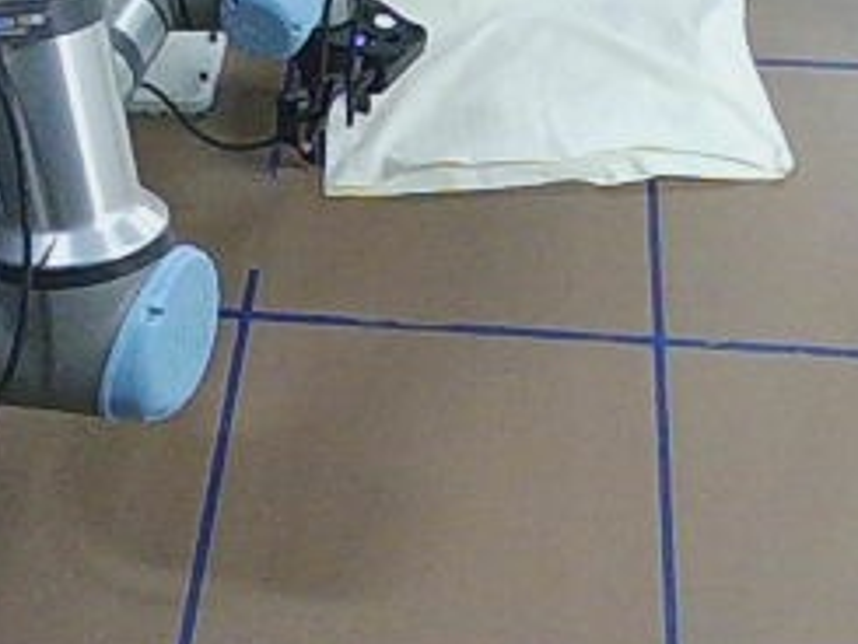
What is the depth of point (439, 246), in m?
1.301
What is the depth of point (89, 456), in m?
1.156
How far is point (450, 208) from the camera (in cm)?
133.1
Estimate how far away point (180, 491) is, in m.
1.137
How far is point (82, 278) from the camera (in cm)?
78.0
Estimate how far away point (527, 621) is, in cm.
106.8
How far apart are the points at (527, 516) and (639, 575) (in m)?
0.109
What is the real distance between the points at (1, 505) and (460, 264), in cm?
48.8
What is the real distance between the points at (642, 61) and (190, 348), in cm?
78.4
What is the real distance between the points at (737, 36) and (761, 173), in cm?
19.9
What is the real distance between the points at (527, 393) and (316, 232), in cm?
28.1
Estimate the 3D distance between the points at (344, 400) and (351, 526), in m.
0.130
